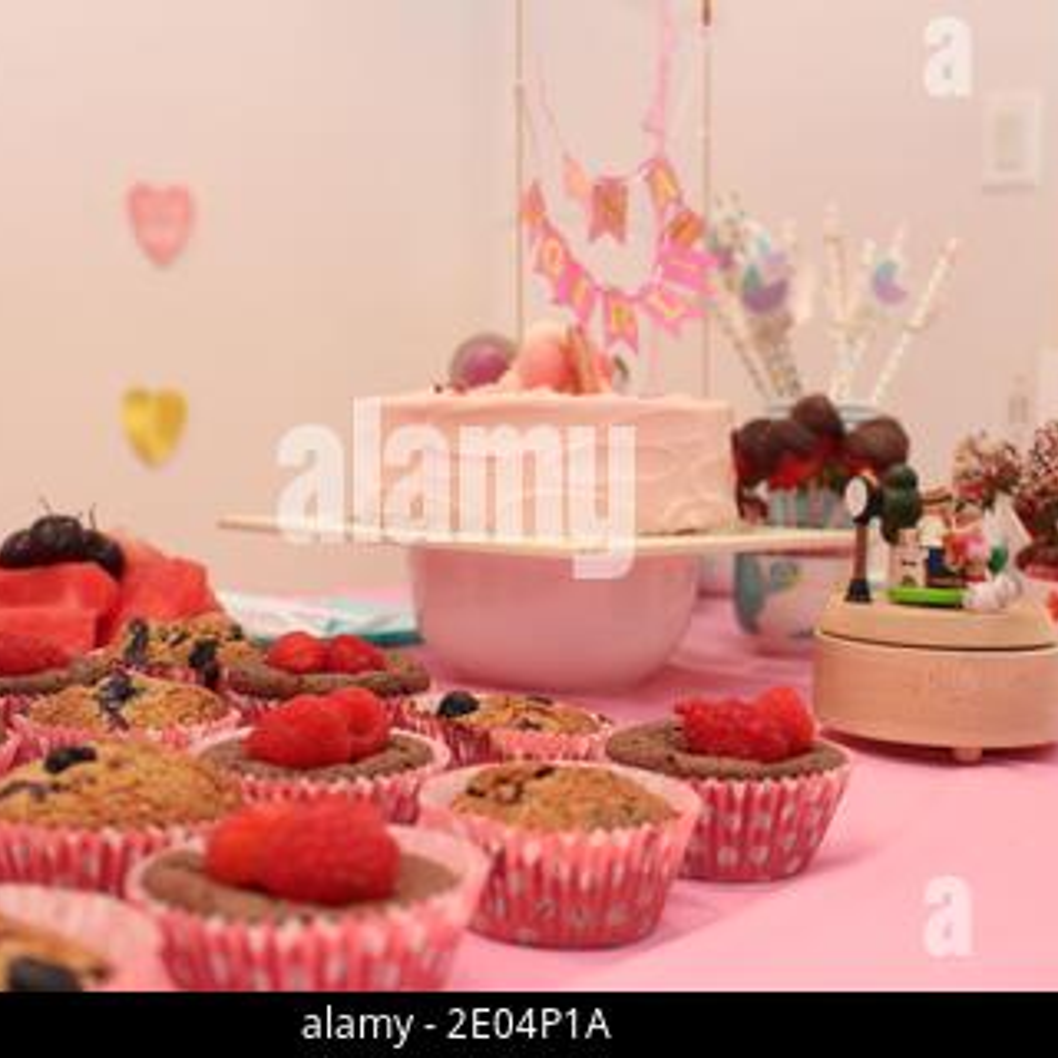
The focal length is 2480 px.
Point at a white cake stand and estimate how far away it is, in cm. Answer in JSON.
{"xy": [550, 596], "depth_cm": 122.5}
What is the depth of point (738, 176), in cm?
170.6
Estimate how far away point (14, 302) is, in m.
1.577
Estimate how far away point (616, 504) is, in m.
1.210
